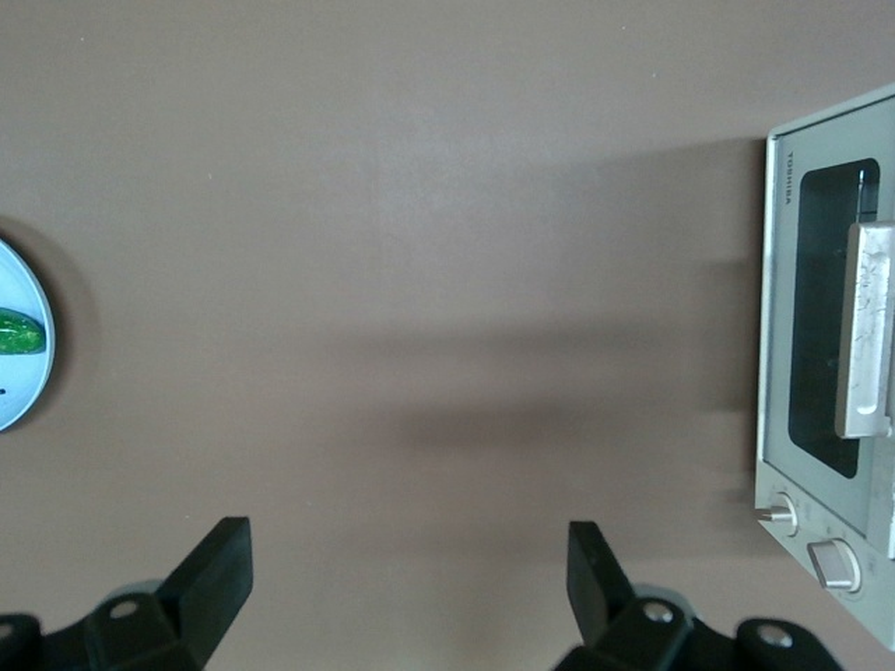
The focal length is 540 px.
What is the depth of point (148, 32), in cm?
48.6
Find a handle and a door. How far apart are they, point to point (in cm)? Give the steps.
Handle: pixel (866, 329), depth ≈ 32.5 cm
Door: pixel (818, 323), depth ≈ 41.8 cm
Gap in the image plane ≈ 3.5 cm
Depth gap = 41.8 − 32.5 = 9.3 cm
Total distance = √(gap in the image plane² + depth gap²) = √(3.5² + 9.3²) = 9.9 cm
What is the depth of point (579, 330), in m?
0.523
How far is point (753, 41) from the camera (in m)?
0.476
